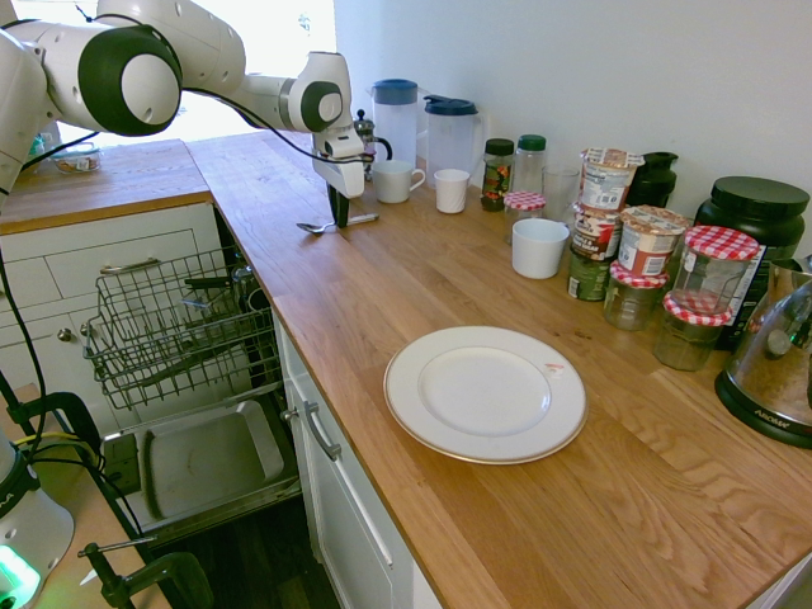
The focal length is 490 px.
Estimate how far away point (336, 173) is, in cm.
98.3
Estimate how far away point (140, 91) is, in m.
0.496
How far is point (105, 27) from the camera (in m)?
0.505
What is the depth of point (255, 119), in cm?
89.3
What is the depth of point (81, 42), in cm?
48.5
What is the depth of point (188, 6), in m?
0.587
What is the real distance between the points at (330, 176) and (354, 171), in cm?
9.5
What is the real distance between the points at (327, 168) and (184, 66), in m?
0.433
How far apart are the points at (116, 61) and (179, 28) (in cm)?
13.3
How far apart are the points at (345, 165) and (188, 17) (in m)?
0.392
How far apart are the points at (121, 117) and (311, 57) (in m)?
0.472
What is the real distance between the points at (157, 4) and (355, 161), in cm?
44.1
